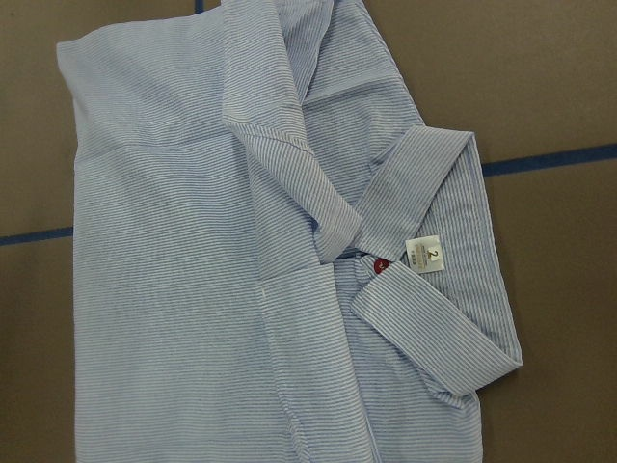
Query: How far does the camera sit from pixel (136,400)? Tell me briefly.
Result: Pixel (136,400) appears at a camera distance of 40.0 cm.
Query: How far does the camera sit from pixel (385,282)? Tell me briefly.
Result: Pixel (385,282) appears at a camera distance of 32.4 cm.
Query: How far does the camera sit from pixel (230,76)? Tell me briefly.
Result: Pixel (230,76) appears at a camera distance of 37.4 cm.
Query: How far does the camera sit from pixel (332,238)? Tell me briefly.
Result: Pixel (332,238) appears at a camera distance of 33.0 cm.
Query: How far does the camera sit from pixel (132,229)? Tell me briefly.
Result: Pixel (132,229) appears at a camera distance of 42.6 cm.
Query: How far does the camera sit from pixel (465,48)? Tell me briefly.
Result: Pixel (465,48) appears at a camera distance of 33.4 cm.
